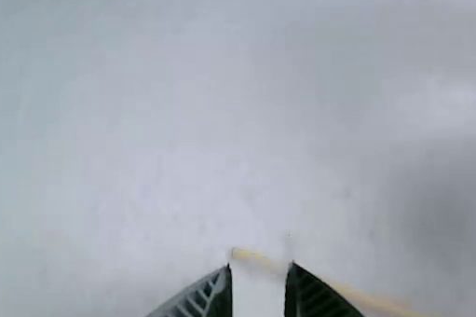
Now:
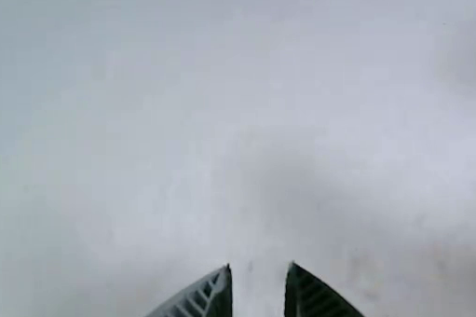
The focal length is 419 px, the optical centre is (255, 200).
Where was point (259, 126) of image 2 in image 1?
[182, 129]
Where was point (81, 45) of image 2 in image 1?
out of view
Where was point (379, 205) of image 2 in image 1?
[306, 187]
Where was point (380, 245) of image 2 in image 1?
[311, 226]
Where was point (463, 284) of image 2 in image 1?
[393, 249]
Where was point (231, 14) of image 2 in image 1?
[142, 22]
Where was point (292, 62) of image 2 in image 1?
[208, 59]
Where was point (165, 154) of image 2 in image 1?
[91, 173]
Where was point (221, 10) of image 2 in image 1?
[131, 20]
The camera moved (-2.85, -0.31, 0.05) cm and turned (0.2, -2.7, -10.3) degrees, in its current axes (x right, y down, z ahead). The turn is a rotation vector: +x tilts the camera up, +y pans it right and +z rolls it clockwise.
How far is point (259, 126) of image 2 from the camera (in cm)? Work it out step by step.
In image 1: (182, 129)
Lens distortion: small
Without the rotation = (182, 129) rotated by (-0.2, 2.7, 10.3) degrees = (216, 121)
Shift in x = 216 - 259 = -43 px
Pixels from centre = 216 - 255 = -39 px
Depth = (focal length * move right - pixels from centre * move ahead) / shift = (419 * (-2.85) - (-39) * 0.05) / (-43) = (-1194.15 - (-1.95)) / (-43) = -1192.2 / (-43) = 27.7 cm
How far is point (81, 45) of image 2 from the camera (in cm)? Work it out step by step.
In image 1: out of view, so can't triangulate
Depth by eye: about 34.4 cm
